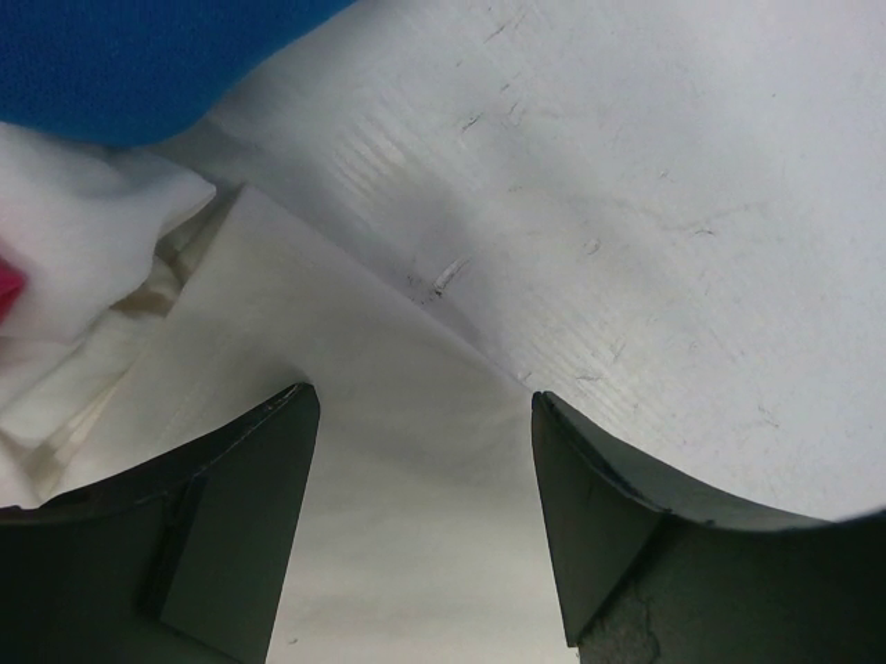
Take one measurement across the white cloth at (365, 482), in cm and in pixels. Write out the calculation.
True size ≈ 9.9 cm
Opposite edges: (283, 593), (467, 347)
Apparent size = √((467 - 283)² + (593 - 347)²) = 307 px
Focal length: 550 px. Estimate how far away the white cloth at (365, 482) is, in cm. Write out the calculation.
Depth = focal length × true size / apparent size = 550 × 9.9 / 307 = 17.7 cm
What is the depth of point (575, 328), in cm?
16.8
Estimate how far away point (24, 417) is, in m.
0.126
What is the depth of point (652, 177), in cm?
15.7
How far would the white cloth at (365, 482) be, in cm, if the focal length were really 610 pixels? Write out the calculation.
Depth = focal length × true size / apparent size = 610 × 9.9 / 307 = 19.7 cm
